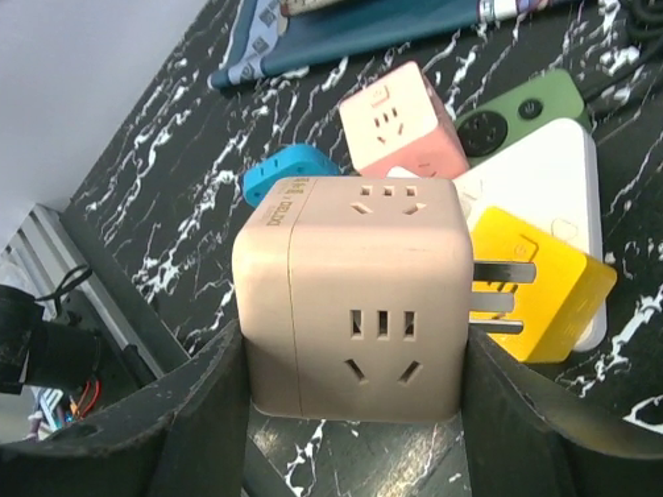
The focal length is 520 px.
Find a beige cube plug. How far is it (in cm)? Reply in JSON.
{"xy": [355, 266], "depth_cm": 11.7}
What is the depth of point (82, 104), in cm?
67.7
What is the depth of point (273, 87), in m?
0.535
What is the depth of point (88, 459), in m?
0.054
